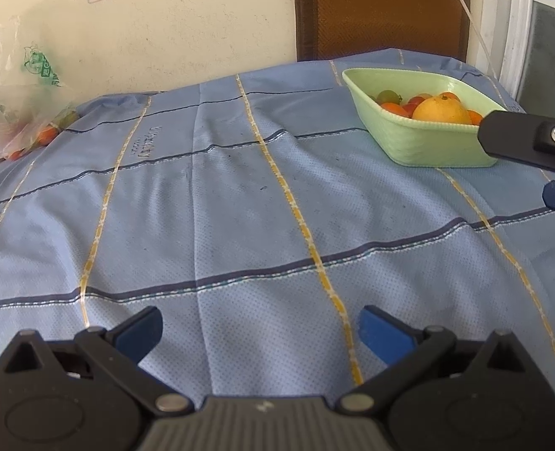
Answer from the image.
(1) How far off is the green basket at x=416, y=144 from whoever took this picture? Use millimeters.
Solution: 243mm
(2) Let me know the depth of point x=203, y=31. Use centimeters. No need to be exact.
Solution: 44cm
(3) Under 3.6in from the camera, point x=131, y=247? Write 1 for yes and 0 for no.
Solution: 0
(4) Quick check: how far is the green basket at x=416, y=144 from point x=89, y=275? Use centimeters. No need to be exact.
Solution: 28cm
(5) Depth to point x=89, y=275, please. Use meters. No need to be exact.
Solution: 0.19m
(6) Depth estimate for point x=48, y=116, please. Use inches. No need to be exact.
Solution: 15in
